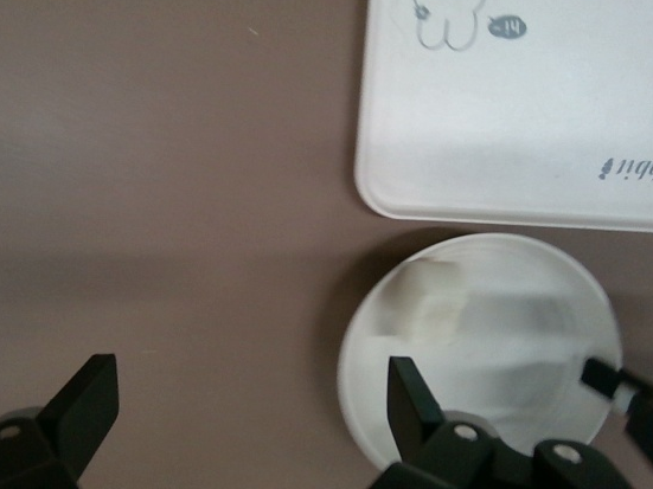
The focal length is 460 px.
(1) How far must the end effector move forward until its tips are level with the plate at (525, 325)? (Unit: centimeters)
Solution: It's 19.1 cm.
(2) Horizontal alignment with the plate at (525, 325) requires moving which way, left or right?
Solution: The answer is right.
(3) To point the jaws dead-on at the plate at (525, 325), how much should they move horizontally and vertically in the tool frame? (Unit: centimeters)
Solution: It's 20.2 cm right and 4.5 cm down in the gripper's frame.
